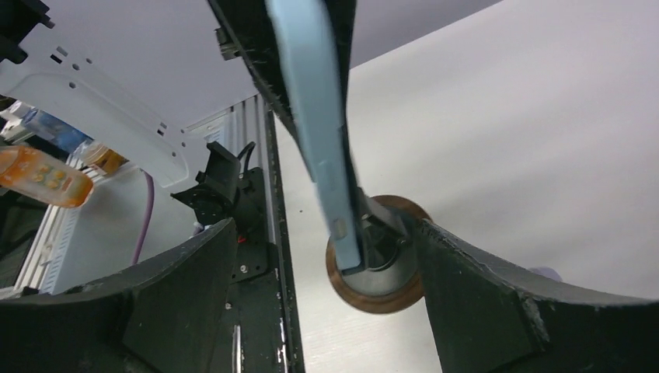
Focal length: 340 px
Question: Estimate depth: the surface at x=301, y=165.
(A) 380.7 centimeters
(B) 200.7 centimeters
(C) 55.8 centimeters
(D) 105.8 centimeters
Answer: (C)

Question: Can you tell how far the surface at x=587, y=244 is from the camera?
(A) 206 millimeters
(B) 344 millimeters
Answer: (B)

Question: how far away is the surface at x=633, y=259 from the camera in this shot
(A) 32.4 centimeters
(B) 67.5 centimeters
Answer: (A)

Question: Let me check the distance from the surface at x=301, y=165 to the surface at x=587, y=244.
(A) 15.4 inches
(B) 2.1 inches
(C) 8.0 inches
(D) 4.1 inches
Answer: (A)

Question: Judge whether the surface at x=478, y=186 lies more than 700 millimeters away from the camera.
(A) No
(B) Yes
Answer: (A)

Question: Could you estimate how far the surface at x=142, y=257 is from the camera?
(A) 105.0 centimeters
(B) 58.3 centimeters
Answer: (B)

